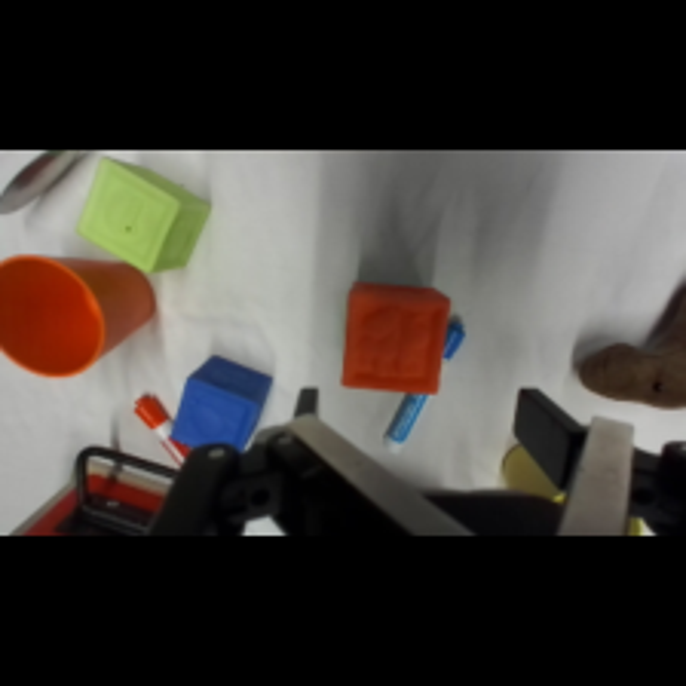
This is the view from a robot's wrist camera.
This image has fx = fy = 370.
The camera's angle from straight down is 15 degrees.
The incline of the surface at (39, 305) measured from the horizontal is 81 degrees.
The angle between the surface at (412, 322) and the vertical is 86 degrees.
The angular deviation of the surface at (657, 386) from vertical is 33 degrees.
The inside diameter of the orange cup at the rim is 7.2 centimetres.
